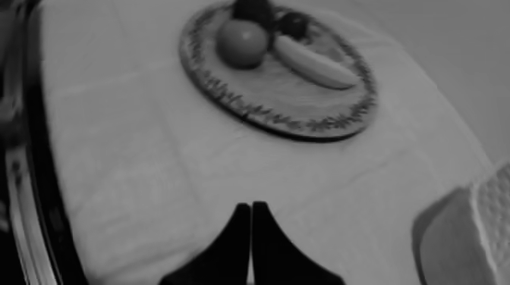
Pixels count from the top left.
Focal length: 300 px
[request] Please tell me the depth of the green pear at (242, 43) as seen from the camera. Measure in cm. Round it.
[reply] 35 cm
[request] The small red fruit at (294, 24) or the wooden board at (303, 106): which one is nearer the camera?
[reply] the wooden board
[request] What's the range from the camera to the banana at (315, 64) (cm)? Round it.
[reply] 39 cm
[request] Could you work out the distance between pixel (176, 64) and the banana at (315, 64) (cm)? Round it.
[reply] 18 cm
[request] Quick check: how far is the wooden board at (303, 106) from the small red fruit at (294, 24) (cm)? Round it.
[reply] 15 cm
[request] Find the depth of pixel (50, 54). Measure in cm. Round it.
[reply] 29 cm
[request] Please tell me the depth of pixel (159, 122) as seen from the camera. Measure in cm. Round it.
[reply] 30 cm
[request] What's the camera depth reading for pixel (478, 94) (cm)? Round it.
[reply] 50 cm
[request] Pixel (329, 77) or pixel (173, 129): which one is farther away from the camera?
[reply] pixel (329, 77)
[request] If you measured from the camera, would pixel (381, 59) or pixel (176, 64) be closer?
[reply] pixel (176, 64)
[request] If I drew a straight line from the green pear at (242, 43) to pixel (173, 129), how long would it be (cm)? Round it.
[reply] 14 cm
